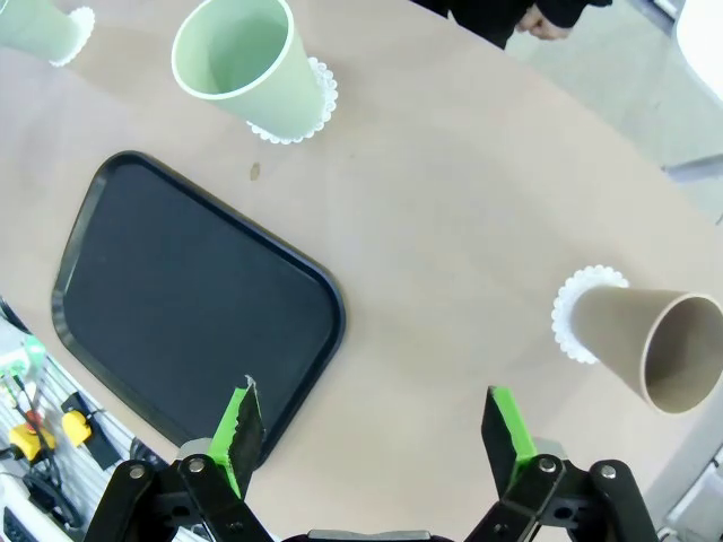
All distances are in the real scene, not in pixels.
What is the direct line distance between point (592, 145) and point (297, 439)? About 17.0 inches
Calculate the distance from point (284, 105) to point (632, 283). About 14.5 inches
Find the depth of point (526, 92). About 13.9 inches
depth from camera for point (297, 439) About 16.3 inches
Report the depth value at point (179, 501). About 3.5 inches
Is point (369, 283) in excess of 30 inches from the lens? Yes or no? No
Find which of point (592, 145) and point (284, 105) lies farther from the camera. Point (592, 145)
How far do you reckon point (526, 92) is from point (179, 501)? About 16.4 inches
